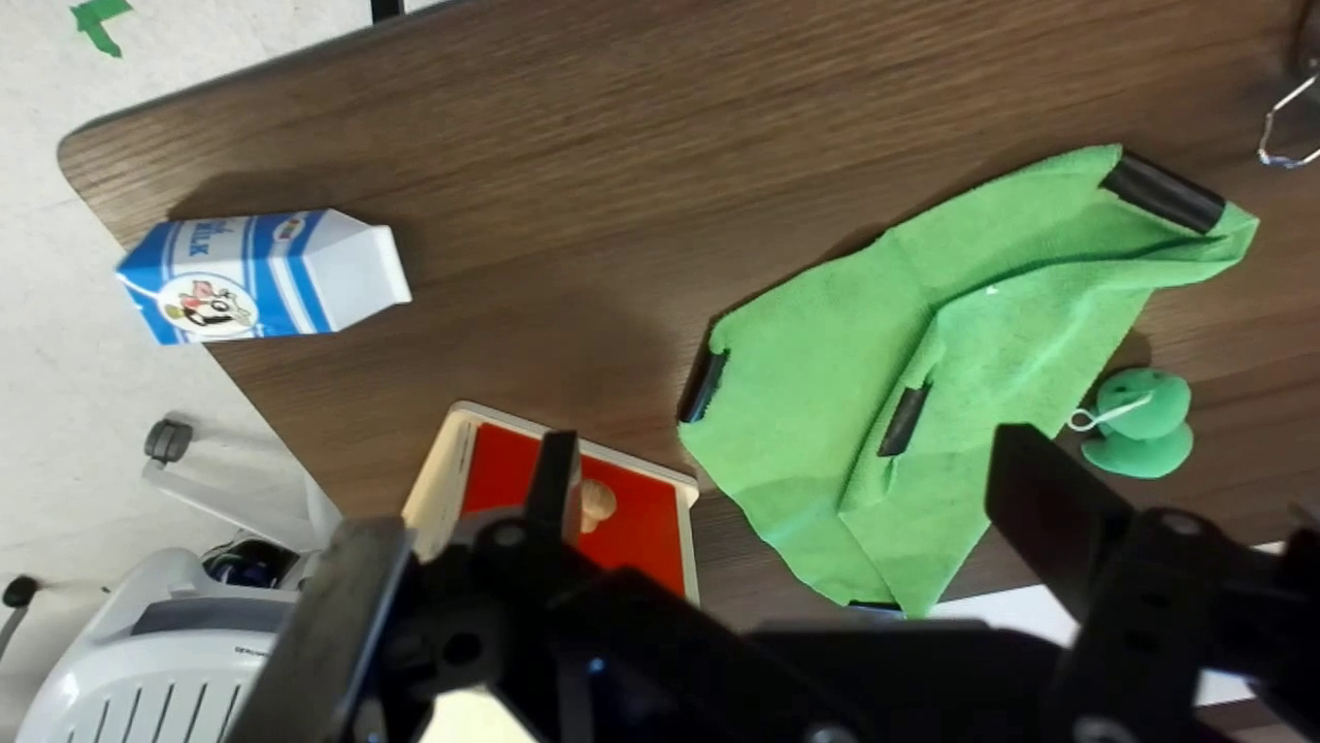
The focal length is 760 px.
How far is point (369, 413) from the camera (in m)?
0.413
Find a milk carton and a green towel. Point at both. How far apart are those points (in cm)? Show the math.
Milk carton: pixel (268, 275), depth ≈ 31.0 cm
Green towel: pixel (983, 308), depth ≈ 36.8 cm
Gap across the image ≈ 31.7 cm
Depth gap = 36.8 - 31.0 = 5.8 cm
Straight-line distance = √(gap across the image² + depth gap²) = √(31.7² + 5.8²) = 32.2 cm
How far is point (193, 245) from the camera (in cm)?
31.8
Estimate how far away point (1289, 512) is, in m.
0.478
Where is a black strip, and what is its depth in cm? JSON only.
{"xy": [1143, 184], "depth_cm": 32.7}
